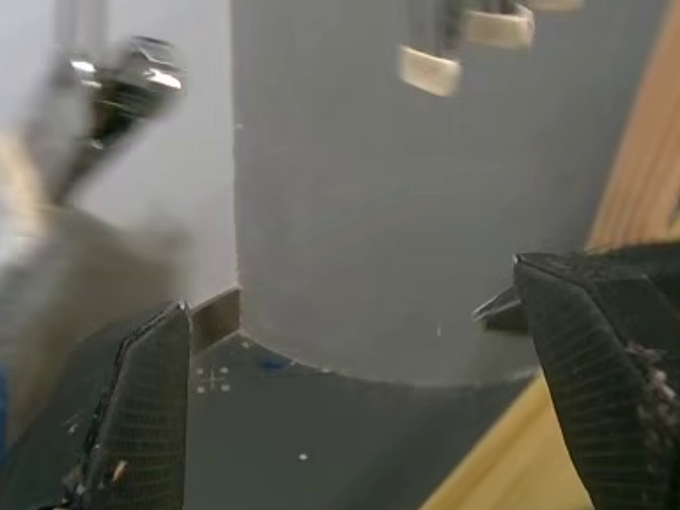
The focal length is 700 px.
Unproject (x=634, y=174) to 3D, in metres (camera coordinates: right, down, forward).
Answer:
(0.195, -0.053, 0.471)

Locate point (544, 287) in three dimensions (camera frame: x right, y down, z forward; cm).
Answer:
(2.8, 0.5, 9.7)

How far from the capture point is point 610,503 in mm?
79

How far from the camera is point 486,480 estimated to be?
343mm

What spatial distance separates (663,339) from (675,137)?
0.42 metres

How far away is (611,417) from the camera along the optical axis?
77 millimetres

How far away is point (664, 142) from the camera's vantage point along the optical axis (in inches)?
17.73

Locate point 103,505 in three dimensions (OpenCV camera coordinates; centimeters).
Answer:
(-2.2, 2.4, 6.4)

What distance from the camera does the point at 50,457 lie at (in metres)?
0.07

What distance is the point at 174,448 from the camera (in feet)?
0.28

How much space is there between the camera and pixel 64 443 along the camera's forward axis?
68 millimetres

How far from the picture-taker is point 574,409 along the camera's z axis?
8.8cm

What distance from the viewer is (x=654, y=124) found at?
1.479ft
